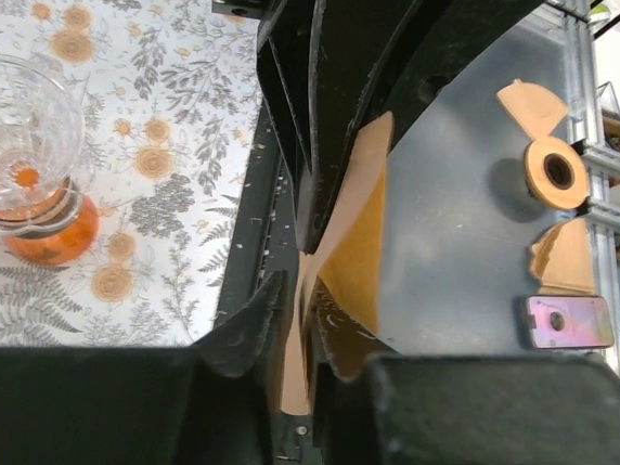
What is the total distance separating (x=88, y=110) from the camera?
478 millimetres

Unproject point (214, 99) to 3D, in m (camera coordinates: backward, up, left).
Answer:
(-0.537, 0.171, 0.123)

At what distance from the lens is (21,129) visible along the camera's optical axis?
0.30 metres

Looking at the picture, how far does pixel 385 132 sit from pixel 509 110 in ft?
2.30

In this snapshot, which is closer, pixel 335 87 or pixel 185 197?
pixel 335 87

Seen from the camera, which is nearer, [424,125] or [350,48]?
[350,48]

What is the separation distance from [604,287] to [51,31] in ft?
2.86

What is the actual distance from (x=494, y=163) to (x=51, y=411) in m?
0.73

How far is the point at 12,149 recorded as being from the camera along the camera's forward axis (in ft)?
1.02

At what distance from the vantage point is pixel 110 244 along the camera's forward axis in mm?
449

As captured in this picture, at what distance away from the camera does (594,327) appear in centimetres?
63.8

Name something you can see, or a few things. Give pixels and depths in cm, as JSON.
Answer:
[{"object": "dripper", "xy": [11, 149], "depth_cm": 30.9}]

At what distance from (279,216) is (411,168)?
218 mm

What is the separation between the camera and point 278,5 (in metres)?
0.12

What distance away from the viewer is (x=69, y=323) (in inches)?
16.38

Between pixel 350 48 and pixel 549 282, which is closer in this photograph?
pixel 350 48

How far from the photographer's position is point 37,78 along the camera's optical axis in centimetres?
27.2

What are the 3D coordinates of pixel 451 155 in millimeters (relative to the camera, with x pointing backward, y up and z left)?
(-650, 118, -216)
